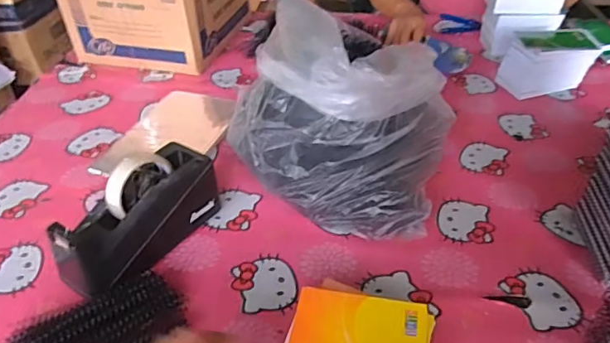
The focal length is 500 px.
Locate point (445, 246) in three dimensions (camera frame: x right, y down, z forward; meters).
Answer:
(0.180, 0.096, 0.634)

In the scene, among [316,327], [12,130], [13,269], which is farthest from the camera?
[12,130]

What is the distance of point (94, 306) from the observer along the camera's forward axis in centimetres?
54.4

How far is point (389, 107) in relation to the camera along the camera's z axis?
0.62m

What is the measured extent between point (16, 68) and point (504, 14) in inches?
90.85

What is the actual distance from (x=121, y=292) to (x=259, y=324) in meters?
0.15

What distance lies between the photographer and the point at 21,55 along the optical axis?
8.027ft

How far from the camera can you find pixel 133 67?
1079mm

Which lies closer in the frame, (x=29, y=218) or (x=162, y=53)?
(x=29, y=218)

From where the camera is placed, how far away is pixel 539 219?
2.195 ft

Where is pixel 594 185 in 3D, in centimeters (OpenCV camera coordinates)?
(37.0, 1.9, 62.4)

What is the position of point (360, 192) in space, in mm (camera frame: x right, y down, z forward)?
(71, 27, 636)

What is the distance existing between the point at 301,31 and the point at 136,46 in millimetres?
555

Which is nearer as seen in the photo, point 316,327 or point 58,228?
point 316,327

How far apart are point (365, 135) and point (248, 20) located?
73.5 centimetres

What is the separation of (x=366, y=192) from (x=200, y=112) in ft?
1.99

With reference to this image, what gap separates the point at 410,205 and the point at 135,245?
34.0cm

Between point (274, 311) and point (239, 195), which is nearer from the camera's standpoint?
point (274, 311)

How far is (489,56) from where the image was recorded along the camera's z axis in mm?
1076

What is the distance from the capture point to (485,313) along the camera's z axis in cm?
55.2

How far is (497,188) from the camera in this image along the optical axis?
725mm

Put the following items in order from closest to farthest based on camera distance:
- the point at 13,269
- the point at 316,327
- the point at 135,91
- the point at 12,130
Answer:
the point at 316,327 → the point at 13,269 → the point at 12,130 → the point at 135,91

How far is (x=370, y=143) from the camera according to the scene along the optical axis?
0.64 meters
